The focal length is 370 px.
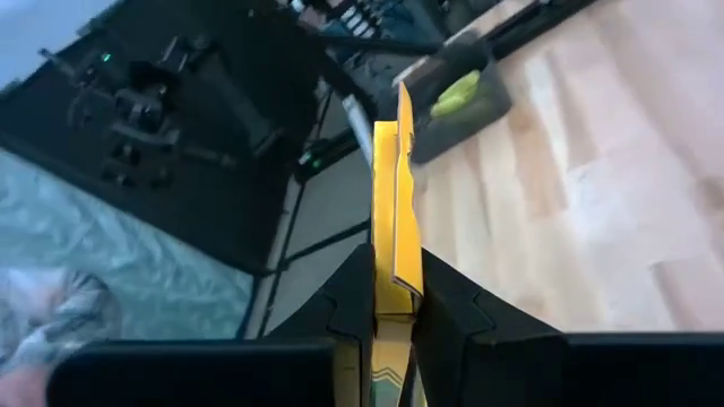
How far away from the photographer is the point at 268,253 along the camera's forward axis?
2706 mm

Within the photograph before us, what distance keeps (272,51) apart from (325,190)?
1617 mm

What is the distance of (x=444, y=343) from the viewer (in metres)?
0.076

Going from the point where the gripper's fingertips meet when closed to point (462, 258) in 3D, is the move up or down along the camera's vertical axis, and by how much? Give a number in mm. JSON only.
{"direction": "down", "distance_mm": 46}

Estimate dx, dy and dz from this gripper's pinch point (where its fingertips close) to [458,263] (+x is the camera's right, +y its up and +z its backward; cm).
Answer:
(10.4, -5.2, -32.9)

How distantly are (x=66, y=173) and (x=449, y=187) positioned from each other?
2.111 metres

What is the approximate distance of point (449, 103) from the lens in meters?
0.543

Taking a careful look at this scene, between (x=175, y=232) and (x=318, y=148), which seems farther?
(x=175, y=232)

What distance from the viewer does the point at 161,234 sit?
2182 millimetres

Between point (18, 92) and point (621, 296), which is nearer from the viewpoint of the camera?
point (621, 296)

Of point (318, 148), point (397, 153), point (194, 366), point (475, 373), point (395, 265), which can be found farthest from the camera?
point (318, 148)

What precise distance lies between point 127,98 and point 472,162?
0.509 metres

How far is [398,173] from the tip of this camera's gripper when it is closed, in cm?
2.8

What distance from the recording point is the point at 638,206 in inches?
13.05

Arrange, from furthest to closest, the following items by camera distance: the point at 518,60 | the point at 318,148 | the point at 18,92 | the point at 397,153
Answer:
the point at 18,92 > the point at 318,148 > the point at 518,60 > the point at 397,153

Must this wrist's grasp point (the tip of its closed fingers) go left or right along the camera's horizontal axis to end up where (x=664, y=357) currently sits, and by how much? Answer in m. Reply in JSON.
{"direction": "right", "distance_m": 0.019}

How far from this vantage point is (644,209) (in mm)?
326

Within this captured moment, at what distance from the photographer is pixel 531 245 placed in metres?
0.385

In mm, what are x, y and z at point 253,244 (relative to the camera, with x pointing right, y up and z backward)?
(-771, -290, -2647)

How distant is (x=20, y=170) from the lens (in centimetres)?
180.2

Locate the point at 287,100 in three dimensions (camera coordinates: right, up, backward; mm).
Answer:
(-677, 956, -3389)

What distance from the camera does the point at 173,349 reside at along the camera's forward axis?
35 millimetres

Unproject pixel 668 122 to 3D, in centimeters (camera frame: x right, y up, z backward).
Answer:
(29.6, 7.9, -35.4)

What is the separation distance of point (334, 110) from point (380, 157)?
3.470 meters

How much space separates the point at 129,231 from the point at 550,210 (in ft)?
7.398

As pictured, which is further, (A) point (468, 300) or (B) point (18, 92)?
(B) point (18, 92)

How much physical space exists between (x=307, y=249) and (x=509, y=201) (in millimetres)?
2031
